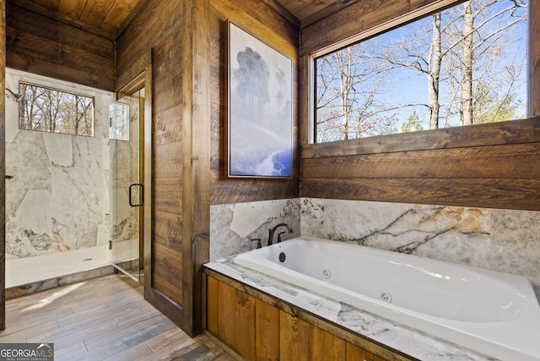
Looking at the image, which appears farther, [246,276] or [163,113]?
[163,113]

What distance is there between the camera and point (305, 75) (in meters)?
2.49

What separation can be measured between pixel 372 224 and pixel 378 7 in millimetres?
1774

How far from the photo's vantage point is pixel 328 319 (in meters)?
1.01

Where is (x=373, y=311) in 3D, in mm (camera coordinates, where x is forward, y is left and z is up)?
(1033, -431, -545)

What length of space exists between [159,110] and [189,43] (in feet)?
2.01

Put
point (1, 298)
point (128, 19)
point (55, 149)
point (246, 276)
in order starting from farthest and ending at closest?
1. point (55, 149)
2. point (128, 19)
3. point (1, 298)
4. point (246, 276)

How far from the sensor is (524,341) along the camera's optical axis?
32.4 inches

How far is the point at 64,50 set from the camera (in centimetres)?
241

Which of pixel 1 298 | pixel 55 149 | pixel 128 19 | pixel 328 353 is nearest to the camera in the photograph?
pixel 328 353

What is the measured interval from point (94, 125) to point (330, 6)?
3349 mm

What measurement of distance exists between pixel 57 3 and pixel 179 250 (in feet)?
8.13

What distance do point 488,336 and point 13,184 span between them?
4.28m

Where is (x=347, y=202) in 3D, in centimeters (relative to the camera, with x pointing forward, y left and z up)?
(219, -68, -19)

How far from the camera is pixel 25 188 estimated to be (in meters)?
2.97

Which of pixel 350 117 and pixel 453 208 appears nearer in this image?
pixel 453 208

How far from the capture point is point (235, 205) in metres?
1.93

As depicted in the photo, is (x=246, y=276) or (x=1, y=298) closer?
(x=246, y=276)

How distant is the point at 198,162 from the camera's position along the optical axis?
1.67 m

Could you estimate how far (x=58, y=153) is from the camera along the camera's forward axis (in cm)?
320

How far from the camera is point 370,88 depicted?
86.7 inches

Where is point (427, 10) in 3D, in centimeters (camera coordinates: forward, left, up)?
(183, -116, 125)

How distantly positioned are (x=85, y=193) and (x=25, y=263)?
1.00 metres
